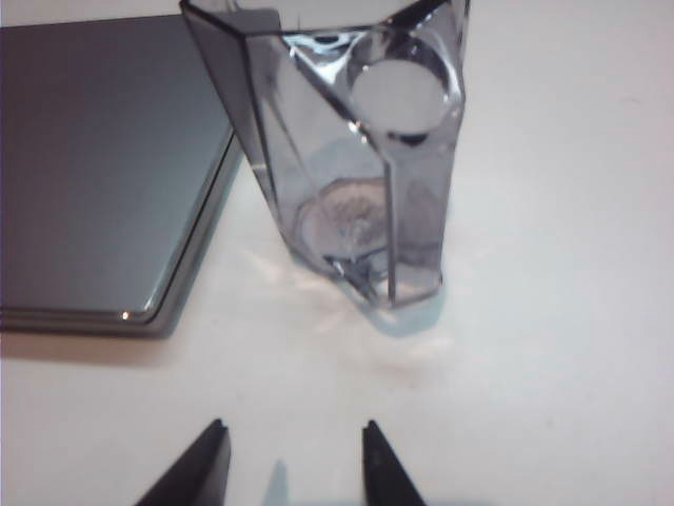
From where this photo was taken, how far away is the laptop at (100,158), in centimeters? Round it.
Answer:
23 centimeters.
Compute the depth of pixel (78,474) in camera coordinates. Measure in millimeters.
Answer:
155 millimeters.
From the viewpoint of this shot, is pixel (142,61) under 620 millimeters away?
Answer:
Yep.
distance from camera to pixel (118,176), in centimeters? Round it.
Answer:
22 centimeters.
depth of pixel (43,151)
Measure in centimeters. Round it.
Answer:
24 centimeters.
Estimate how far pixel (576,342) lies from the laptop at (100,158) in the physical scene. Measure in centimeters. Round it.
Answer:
22 centimeters.
